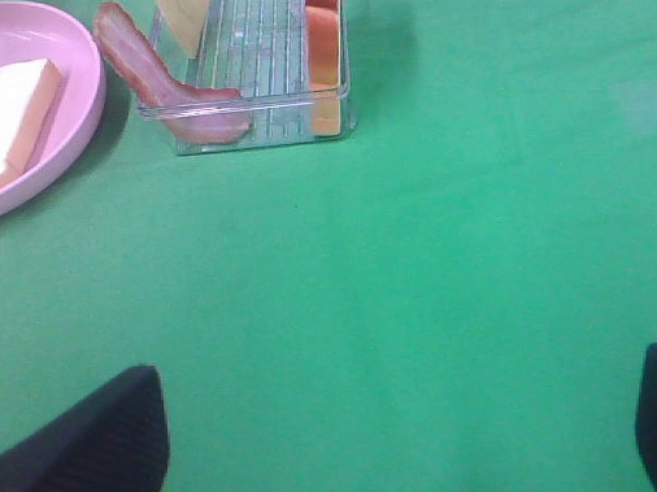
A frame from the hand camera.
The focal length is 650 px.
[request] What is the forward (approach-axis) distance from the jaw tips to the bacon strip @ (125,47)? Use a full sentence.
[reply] Counting only the direction the gripper points, the bacon strip @ (125,47) is ahead of the jaw tips by 30.4 cm.
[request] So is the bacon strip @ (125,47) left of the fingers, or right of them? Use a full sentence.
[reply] From the hand's current position, the bacon strip @ (125,47) is to the left.
